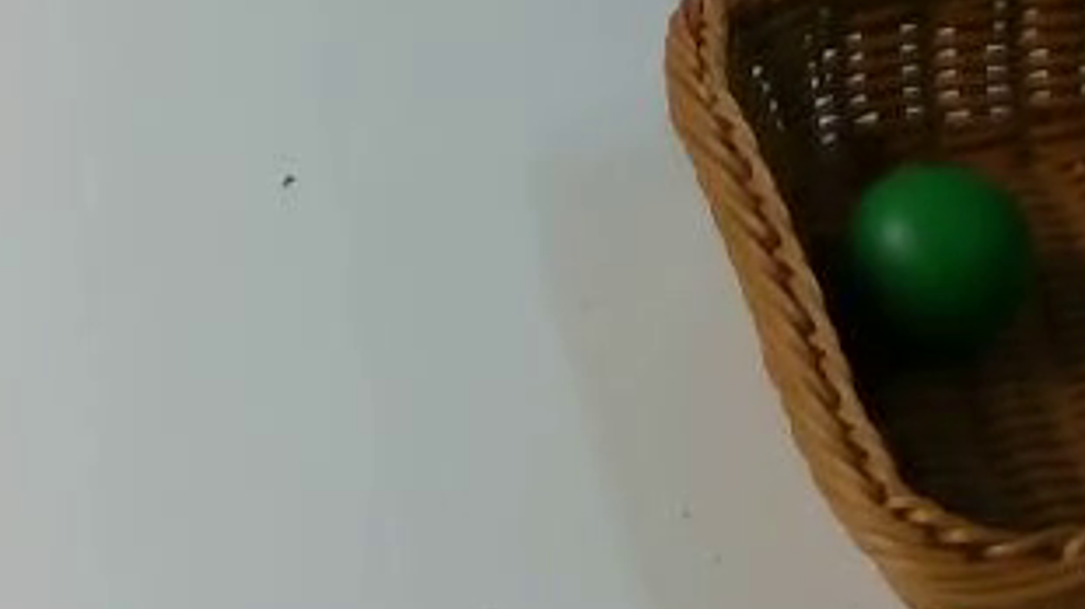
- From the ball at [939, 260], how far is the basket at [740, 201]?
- About 2.0 in
